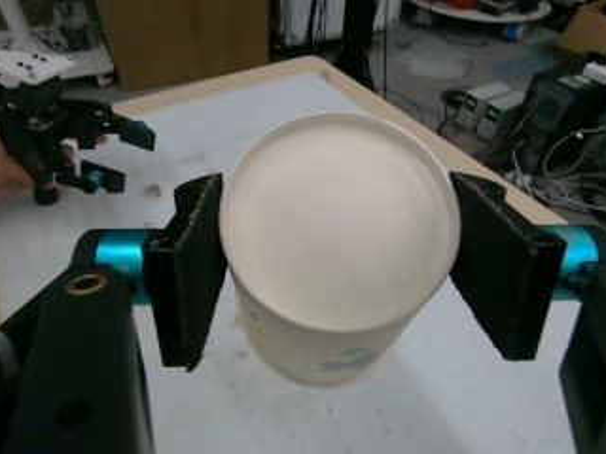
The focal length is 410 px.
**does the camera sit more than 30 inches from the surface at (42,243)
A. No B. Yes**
A

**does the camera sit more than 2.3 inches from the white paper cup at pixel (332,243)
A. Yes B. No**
A

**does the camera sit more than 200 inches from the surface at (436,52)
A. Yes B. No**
B

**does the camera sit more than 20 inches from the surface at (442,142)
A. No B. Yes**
B

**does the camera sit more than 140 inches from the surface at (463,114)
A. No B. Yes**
A

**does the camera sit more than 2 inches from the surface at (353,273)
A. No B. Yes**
B

